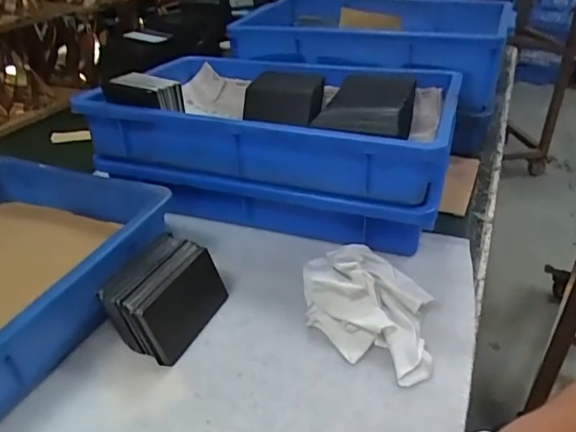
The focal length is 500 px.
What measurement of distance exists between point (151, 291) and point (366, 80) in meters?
0.372

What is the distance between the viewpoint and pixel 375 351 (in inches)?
15.24

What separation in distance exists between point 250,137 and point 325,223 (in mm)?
110

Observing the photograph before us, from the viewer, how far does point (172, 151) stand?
0.494 meters

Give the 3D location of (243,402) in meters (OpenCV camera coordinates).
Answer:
(-0.031, 0.131, 0.356)

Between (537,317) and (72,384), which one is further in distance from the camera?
(537,317)

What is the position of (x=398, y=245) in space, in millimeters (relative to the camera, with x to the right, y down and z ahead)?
(104, 28, 476)

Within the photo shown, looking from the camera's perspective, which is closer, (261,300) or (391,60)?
(261,300)

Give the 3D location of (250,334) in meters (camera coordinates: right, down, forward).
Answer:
(-0.030, 0.095, 0.404)

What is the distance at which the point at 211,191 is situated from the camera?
50.8 cm

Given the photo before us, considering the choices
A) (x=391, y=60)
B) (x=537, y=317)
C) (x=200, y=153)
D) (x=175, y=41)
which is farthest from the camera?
(x=537, y=317)

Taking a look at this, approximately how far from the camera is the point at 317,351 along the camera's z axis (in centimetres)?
38.8

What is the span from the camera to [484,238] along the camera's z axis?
510 millimetres

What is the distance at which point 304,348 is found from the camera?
391 millimetres

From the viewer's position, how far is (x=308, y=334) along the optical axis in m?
0.401

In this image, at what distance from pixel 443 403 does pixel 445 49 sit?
0.405 meters

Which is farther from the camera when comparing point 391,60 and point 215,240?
point 391,60

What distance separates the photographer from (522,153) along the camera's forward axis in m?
1.993

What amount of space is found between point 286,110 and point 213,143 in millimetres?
206

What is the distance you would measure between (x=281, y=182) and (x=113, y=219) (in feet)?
0.553

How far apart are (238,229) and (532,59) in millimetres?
2299

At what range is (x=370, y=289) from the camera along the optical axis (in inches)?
15.71

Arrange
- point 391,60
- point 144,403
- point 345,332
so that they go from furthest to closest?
point 391,60, point 345,332, point 144,403
